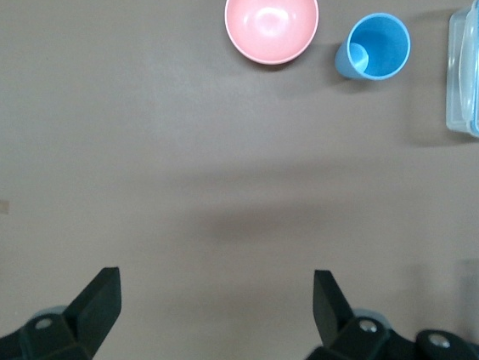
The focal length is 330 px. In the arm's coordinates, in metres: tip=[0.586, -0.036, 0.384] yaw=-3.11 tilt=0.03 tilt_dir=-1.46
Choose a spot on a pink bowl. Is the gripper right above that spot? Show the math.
Pink bowl: at (272, 8)
Where the gripper would land: (233, 173)
Offset right in the image ≈ 0.063 m
Offset up in the image ≈ 0.256 m
Image right, in the arm's axes = (cos(yaw), sin(yaw)) = (cos(-3.11), sin(-3.11)) = (-1.000, -0.032)
Image up, in the arm's axes = (-sin(yaw), cos(yaw)) = (0.032, -1.000)
Move = offset right × image right + offset up × image up = 0.063 × (-1.000, -0.032) + 0.256 × (0.032, -1.000) = (-0.055, -0.258) m
New position = tip + move = (0.586, -0.036) + (-0.055, -0.258) = (0.531, -0.294) m
Distance to move = √((-0.055)² + (-0.258)²) = 0.264 m
Lined up (within 0.02 m)? 0.264 ≥ 0.02, so no
